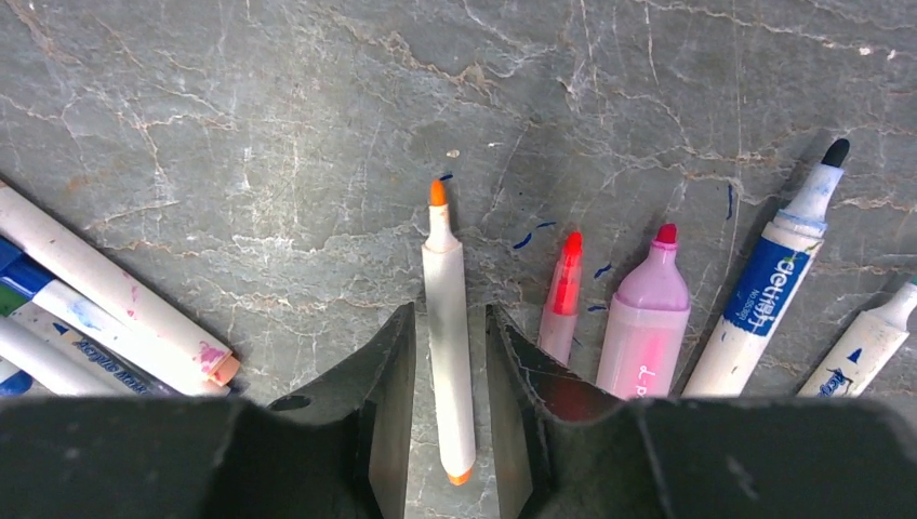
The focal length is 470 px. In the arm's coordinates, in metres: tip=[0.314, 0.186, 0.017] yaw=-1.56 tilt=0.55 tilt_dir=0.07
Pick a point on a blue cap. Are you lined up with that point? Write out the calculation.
Blue cap: at (24, 275)
Where the gripper would land: (451, 313)
Gap right in the image ≈ -0.133 m
Gap up in the image ≈ 0.013 m
Image right, in the arm's axes = (cos(yaw), sin(yaw)) = (cos(-1.56), sin(-1.56)) = (0.011, -1.000)
Image up, in the arm's axes = (-sin(yaw), cos(yaw)) = (1.000, 0.011)
Move = gap right * image right + gap up * image up = -0.133 * (0.011, -1.000) + 0.013 * (1.000, 0.011) = (0.012, 0.133) m
Target = tip + move = (0.314, 0.186) + (0.012, 0.133) = (0.326, 0.319) m
Distance to move = sqrt(0.012^2 + 0.133^2) = 0.134 m
Lined up (within 0.02 m)? 0.134 >= 0.02, so no
